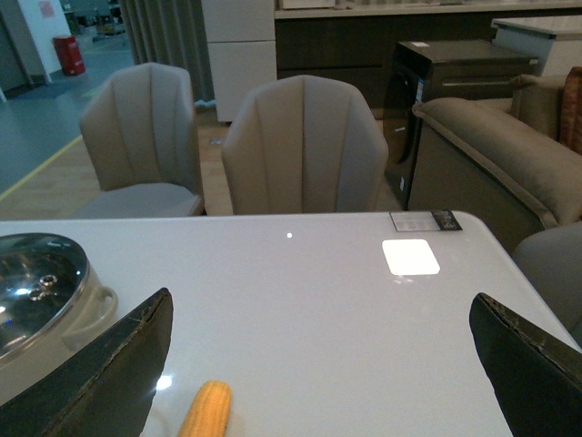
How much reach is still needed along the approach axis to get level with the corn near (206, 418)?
0.146 m
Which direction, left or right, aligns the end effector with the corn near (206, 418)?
left
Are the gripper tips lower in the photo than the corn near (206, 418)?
no
